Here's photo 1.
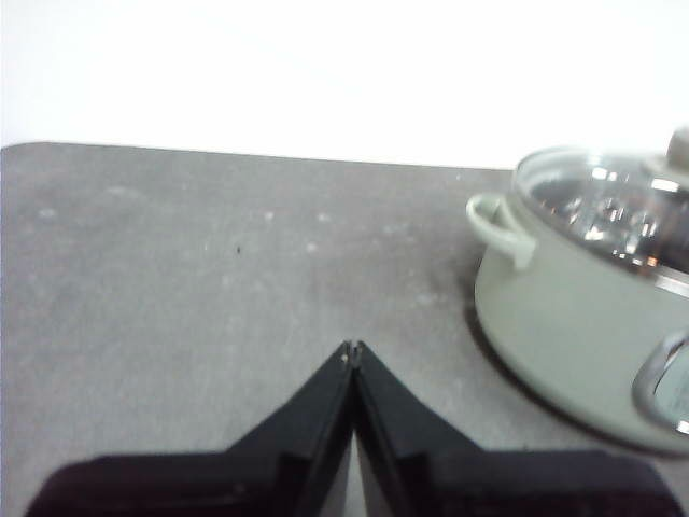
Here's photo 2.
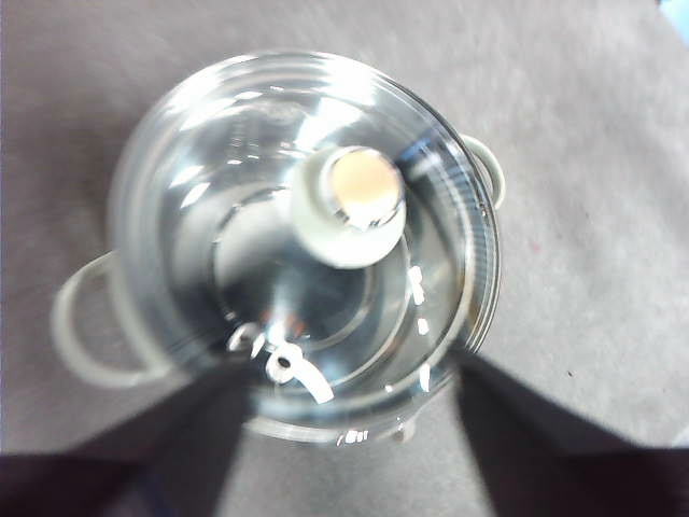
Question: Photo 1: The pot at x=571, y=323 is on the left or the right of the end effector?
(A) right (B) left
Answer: A

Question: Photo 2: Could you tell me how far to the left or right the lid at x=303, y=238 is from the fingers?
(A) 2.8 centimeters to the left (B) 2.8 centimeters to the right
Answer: A

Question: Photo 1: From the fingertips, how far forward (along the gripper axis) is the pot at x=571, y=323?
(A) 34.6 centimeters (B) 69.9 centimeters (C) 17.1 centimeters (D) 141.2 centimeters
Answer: C

